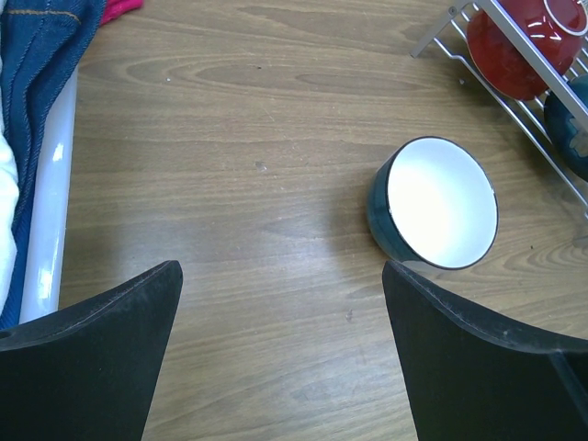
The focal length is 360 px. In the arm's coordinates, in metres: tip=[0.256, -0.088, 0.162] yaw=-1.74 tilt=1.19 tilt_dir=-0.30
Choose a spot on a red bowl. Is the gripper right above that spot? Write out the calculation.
Red bowl: pixel (554, 23)
Where the gripper would land: (230, 300)
Gap right in the image ≈ 0.264 m
Gap up in the image ≈ 0.244 m
Image right, in the arm's axes = (cos(yaw), sin(yaw)) = (cos(-1.74), sin(-1.74)) = (-0.168, -0.986)
Image up, in the arm's axes = (-sin(yaw), cos(yaw)) = (0.986, -0.168)
Move = gap right × image right + gap up × image up = 0.264 × (-0.168, -0.986) + 0.244 × (0.986, -0.168) = (0.196, -0.301) m
Goal = tip + move = (0.256, -0.088) + (0.196, -0.301) = (0.452, -0.389) m
Distance to move = √(0.196² + (-0.301)²) = 0.359 m
Lined up (within 0.02 m)? 0.359 ≥ 0.02, so no
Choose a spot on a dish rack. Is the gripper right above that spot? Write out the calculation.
Dish rack: pixel (525, 114)
Where the gripper would land: (230, 300)
Gap right in the image ≈ 0.332 m
Gap up in the image ≈ 0.222 m
Image right, in the arm's axes = (cos(yaw), sin(yaw)) = (cos(-1.74), sin(-1.74)) = (-0.168, -0.986)
Image up, in the arm's axes = (-sin(yaw), cos(yaw)) = (0.986, -0.168)
Move = gap right × image right + gap up × image up = 0.332 × (-0.168, -0.986) + 0.222 × (0.986, -0.168) = (0.163, -0.365) m
Goal = tip + move = (0.256, -0.088) + (0.163, -0.365) = (0.419, -0.453) m
Distance to move = √(0.163² + (-0.365)²) = 0.400 m
Lined up (within 0.02 m)? 0.400 ≥ 0.02, so no
